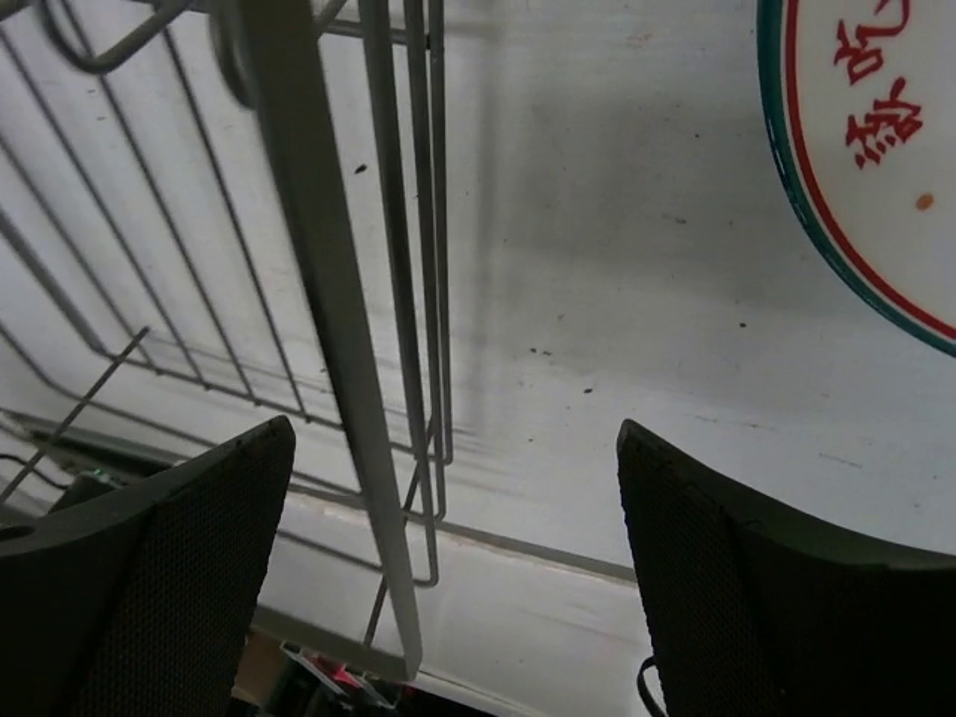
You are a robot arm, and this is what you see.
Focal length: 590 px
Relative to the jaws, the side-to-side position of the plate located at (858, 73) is 0.080 m to the right.
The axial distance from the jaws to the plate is 0.034 m.
